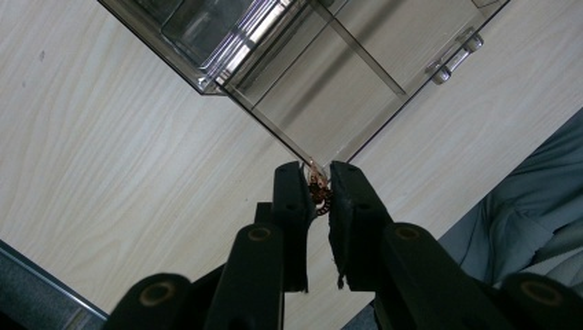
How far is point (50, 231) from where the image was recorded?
300mm

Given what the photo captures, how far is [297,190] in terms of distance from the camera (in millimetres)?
89

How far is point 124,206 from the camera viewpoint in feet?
0.957

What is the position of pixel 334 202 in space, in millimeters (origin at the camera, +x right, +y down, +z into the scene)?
(15, 13, 97)

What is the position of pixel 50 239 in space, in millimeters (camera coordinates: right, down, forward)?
(-246, 77, 302)

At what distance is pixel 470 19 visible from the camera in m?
0.246

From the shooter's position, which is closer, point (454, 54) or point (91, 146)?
point (454, 54)

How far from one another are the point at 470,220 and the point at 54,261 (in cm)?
47.0

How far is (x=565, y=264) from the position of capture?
0.946 feet

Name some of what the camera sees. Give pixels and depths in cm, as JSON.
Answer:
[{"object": "grey sleeve", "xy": [530, 200], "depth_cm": 31.9}]

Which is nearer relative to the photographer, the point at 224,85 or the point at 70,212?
the point at 224,85

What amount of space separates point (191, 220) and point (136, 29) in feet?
0.605

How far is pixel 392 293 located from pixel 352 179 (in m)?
0.038

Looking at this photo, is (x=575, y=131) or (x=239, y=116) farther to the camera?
(x=575, y=131)

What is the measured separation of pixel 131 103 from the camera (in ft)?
0.887

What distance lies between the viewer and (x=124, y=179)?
0.286m

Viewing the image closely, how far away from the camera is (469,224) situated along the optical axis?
0.357 metres

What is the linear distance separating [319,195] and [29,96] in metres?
0.309
